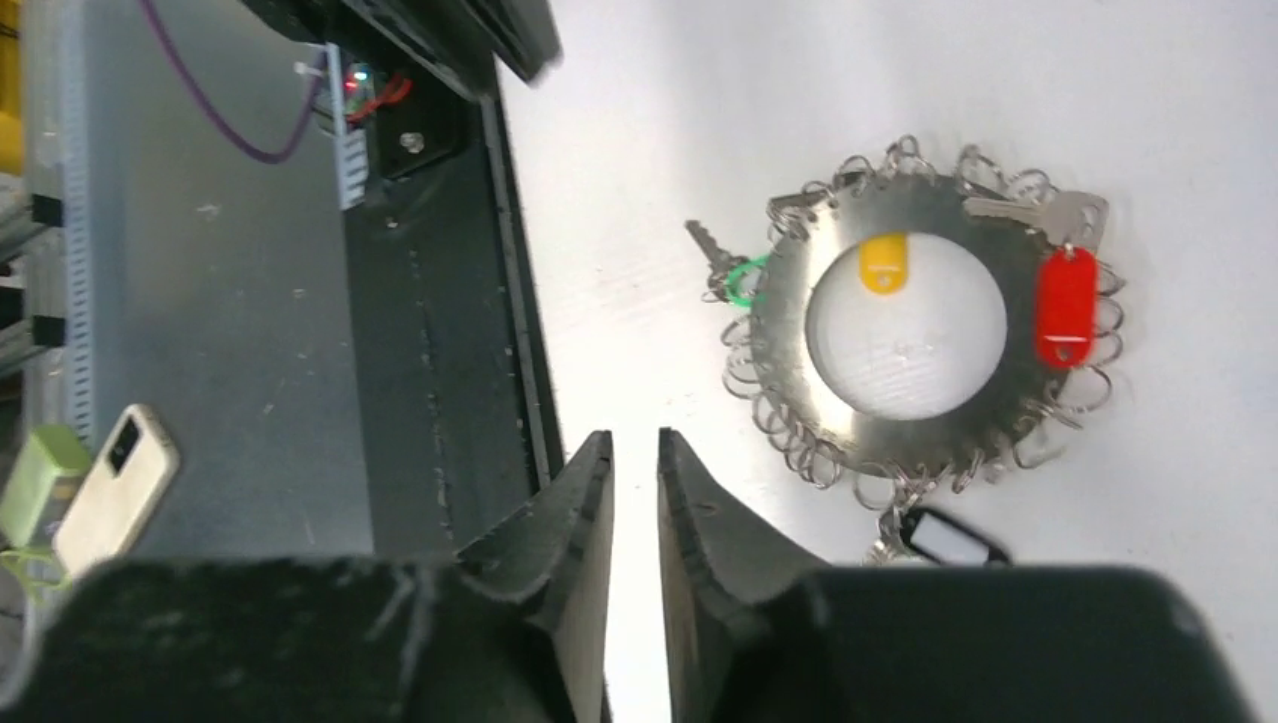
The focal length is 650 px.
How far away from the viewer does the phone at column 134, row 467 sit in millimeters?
Depth: 535 millimetres.
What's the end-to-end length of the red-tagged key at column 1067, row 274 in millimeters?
That's around 49 millimetres.
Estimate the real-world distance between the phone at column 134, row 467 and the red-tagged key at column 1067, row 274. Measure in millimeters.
It comes to 665 millimetres.
